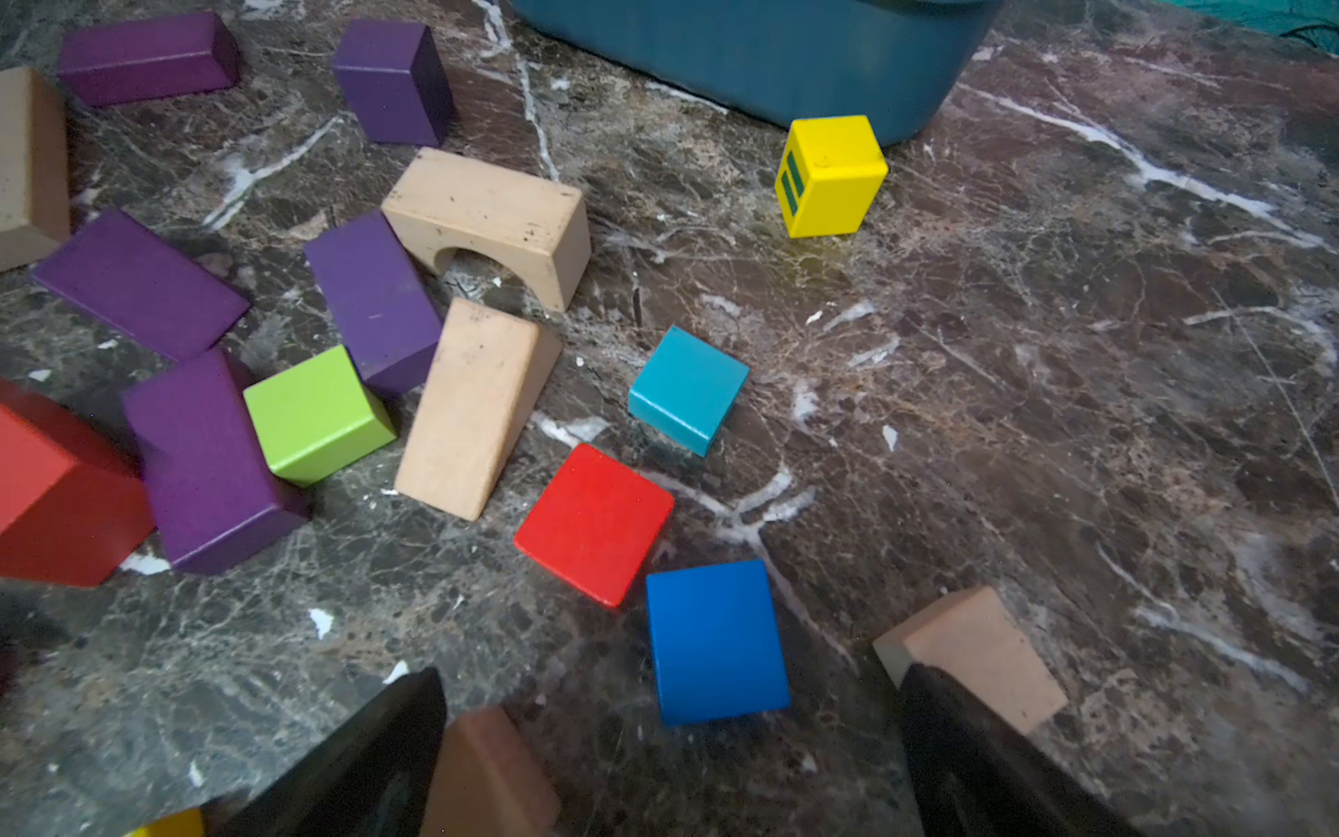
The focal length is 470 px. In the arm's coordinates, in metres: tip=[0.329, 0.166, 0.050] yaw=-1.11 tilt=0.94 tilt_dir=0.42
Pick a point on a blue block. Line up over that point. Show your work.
Blue block: pixel (713, 643)
Going straight down, the gripper lands at: (664, 697)
Offset right in the picture ≈ 0.011 m
Offset up in the picture ≈ 0.010 m
Picture right, in the arm's axes = (cos(yaw), sin(yaw)) = (cos(-1.11), sin(-1.11)) = (0.445, -0.896)
Picture up, in the arm's axes = (-sin(yaw), cos(yaw)) = (0.896, 0.445)
Move = offset right × picture right + offset up × picture up = 0.011 × (0.445, -0.896) + 0.010 × (0.896, 0.445) = (0.014, -0.005) m
New position = tip + move = (0.329, 0.166) + (0.014, -0.005) = (0.343, 0.161) m
Distance to move = √(0.014² + (-0.005)²) = 0.015 m
Lined up before the move (within 0.02 m)? 0.015 < 0.02, so yes
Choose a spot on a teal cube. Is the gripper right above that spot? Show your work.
Teal cube: pixel (688, 388)
Going straight down, the gripper lands at: (664, 697)
Offset right in the picture ≈ 0.007 m
Offset up in the picture ≈ 0.080 m
Picture right, in the arm's axes = (cos(yaw), sin(yaw)) = (cos(-1.11), sin(-1.11)) = (0.445, -0.896)
Picture up, in the arm's axes = (-sin(yaw), cos(yaw)) = (0.896, 0.445)
Move = offset right × picture right + offset up × picture up = 0.007 × (0.445, -0.896) + 0.080 × (0.896, 0.445) = (0.075, 0.029) m
New position = tip + move = (0.329, 0.166) + (0.075, 0.029) = (0.404, 0.195) m
Distance to move = √(0.075² + 0.029²) = 0.080 m
Lined up (within 0.02 m)? 0.080 ≥ 0.02, so no
